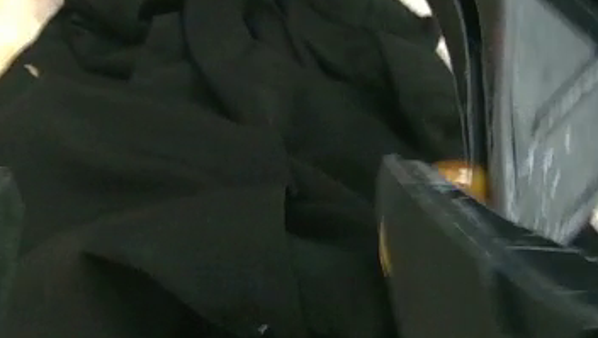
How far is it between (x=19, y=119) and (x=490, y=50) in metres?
0.229

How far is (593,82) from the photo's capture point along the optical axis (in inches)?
8.07

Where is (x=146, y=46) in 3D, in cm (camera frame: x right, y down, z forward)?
(-9.2, -7.4, 43.1)

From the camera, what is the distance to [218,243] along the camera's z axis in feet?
0.742

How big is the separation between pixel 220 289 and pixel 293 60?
263 millimetres

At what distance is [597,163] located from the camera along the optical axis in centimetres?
20.3

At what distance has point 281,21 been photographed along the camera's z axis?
478 mm

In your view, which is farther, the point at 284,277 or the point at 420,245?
the point at 284,277

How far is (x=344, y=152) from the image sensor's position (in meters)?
0.420

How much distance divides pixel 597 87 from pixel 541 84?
0.015 meters

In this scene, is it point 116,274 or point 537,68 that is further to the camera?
point 116,274

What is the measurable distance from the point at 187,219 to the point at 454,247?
139 mm

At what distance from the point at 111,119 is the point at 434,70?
0.735 feet

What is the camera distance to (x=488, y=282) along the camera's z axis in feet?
0.316

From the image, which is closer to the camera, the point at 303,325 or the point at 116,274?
the point at 303,325

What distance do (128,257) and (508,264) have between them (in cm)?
16.8

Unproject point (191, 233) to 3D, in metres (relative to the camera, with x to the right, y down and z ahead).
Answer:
(-0.034, 0.020, 0.232)

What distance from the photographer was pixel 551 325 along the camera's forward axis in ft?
0.266

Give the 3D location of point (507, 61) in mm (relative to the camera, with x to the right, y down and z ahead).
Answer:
(55, -29, 204)

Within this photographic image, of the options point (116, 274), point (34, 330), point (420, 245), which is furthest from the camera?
point (34, 330)

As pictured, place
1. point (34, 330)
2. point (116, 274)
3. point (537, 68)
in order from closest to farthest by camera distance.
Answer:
point (537, 68), point (116, 274), point (34, 330)

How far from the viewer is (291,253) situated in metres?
0.219

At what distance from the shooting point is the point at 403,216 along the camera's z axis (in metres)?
0.134
